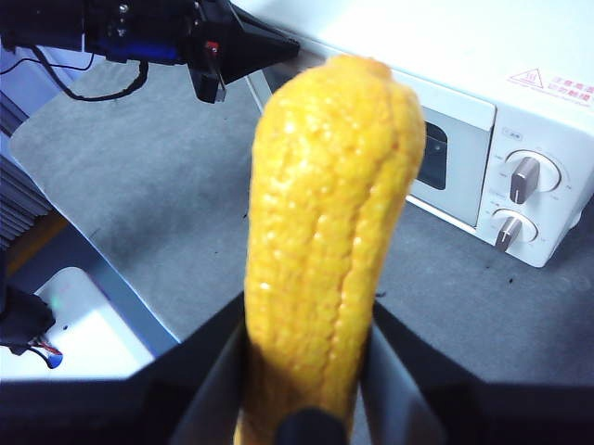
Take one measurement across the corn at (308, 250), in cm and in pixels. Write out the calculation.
Physical size ≈ 3.1 cm
Edges: (248, 247), (385, 255)
Apparent size = √((385 - 248)² + (255 - 247)²) = 137 px
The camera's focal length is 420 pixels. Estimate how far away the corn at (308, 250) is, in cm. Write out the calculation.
Depth = focal length · physical size / apparent size = 420 · 3.1 / 137 = 9.5 cm
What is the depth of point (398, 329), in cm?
10.3
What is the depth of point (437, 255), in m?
0.438
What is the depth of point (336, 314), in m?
0.093
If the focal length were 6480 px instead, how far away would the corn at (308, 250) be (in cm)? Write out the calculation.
Depth = focal length · physical size / apparent size = 6480 · 3.1 / 137 = 146.6 cm
